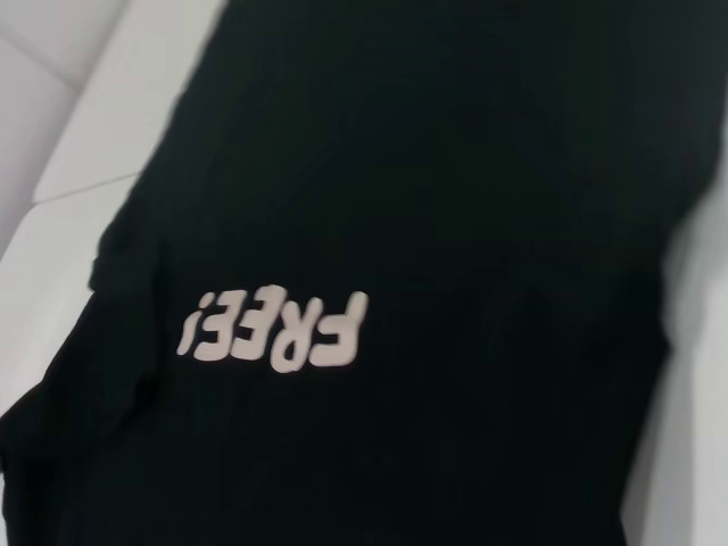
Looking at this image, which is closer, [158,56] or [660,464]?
[660,464]

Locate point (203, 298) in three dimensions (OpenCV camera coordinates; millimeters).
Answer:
(-125, 17, 517)

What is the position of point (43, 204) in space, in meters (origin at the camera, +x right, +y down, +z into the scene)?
(-0.386, -0.084, 0.823)

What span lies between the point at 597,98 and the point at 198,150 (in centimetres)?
38.4

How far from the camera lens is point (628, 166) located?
13.27 inches

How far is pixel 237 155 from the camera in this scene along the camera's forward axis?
588 mm

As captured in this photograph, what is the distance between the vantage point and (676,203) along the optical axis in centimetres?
31.2

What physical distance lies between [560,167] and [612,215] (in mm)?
47

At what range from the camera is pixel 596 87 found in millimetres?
375

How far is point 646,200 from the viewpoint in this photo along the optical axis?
32.1 cm

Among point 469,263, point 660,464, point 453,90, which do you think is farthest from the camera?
point 453,90

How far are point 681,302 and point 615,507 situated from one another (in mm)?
89

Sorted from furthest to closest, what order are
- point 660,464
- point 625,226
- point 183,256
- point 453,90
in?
point 183,256 → point 453,90 → point 625,226 → point 660,464

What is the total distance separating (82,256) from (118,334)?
0.535ft

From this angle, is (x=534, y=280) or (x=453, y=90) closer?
(x=534, y=280)

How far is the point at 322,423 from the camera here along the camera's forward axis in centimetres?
38.3

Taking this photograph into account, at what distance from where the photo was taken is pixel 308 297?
0.44 meters

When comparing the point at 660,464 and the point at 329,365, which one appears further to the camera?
the point at 329,365

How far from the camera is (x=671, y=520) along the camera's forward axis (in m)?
0.26

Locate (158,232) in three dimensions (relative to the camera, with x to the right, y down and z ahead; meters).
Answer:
(-0.186, -0.037, 0.607)

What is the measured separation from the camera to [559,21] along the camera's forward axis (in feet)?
1.38

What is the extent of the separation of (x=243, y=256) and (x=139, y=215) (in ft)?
0.60

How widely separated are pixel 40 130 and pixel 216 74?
0.36 meters
